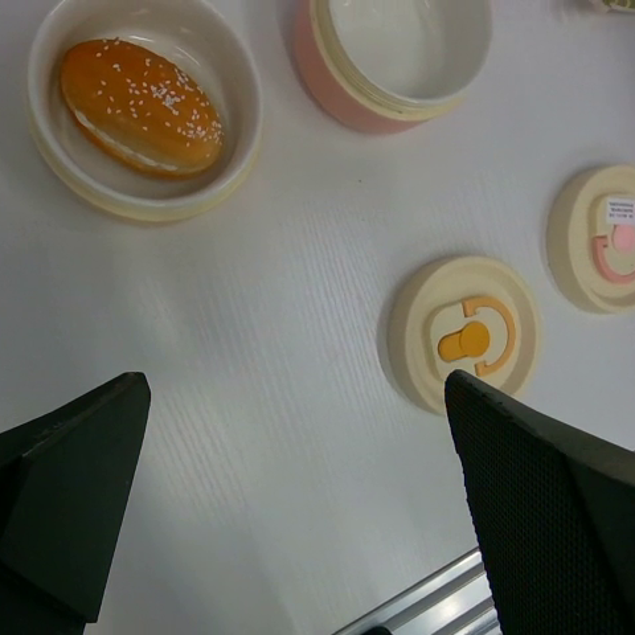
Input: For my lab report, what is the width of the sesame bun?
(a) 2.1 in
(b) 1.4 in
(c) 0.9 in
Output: a
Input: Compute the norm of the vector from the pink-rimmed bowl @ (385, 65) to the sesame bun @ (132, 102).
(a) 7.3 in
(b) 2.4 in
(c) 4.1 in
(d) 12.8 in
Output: a
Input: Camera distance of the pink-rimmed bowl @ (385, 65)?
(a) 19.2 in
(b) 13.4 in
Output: b
